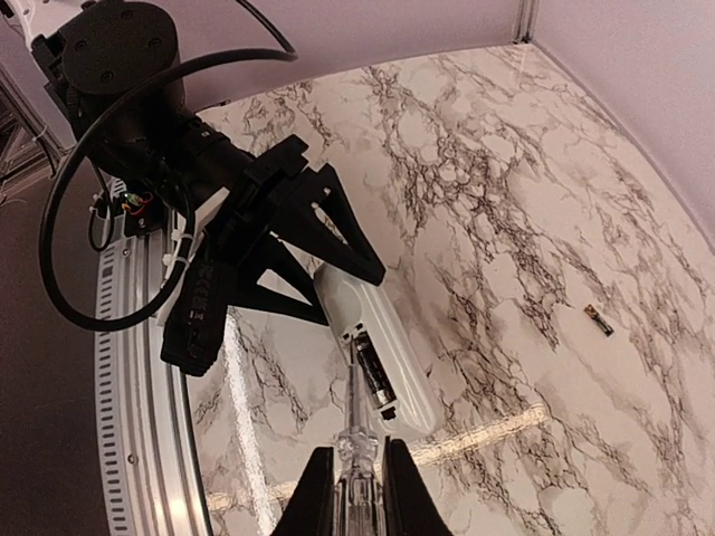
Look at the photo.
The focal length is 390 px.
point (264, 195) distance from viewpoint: 20.0cm.
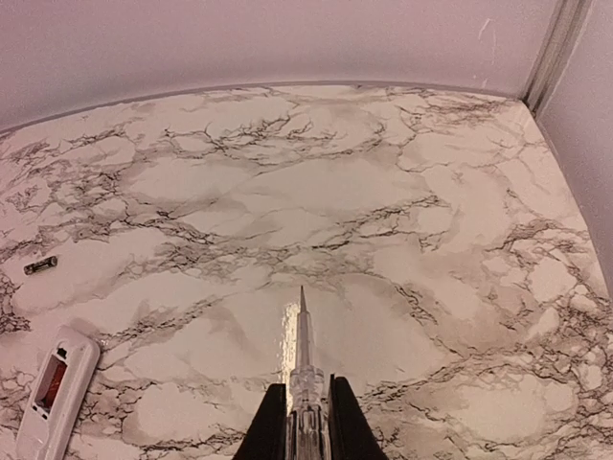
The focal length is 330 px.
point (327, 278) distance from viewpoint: 25.0cm.
